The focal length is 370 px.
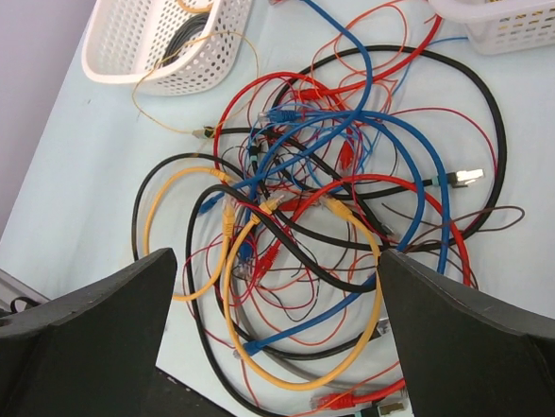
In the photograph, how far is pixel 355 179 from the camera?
14.12 inches

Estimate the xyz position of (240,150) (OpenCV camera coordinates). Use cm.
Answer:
(-4.6, -7.1, 45.6)

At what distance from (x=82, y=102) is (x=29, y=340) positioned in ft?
2.273

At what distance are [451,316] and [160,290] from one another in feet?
0.312

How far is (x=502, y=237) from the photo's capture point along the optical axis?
1.025 ft

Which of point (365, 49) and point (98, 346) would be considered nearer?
point (98, 346)

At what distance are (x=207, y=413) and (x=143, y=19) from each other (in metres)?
0.585

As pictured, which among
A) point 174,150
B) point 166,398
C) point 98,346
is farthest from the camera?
point 174,150

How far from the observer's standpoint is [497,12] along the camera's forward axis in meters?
0.260

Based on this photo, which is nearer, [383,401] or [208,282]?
[383,401]

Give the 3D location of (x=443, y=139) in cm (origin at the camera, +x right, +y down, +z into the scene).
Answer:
(16.0, -6.7, 35.6)

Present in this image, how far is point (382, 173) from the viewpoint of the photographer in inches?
14.75

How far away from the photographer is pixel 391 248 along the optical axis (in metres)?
0.330

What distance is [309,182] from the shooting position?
409 millimetres

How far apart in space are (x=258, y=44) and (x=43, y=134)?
1.498 feet

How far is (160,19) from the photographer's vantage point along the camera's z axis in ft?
1.976

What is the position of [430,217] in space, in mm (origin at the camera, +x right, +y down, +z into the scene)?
(143, 9, 342)

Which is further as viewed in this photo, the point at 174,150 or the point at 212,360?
the point at 174,150

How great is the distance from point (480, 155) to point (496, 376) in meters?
0.315

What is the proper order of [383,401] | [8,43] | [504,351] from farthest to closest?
[8,43]
[383,401]
[504,351]

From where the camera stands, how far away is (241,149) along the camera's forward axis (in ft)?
1.451

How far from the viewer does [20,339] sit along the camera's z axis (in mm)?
62

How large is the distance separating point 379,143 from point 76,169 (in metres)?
0.494
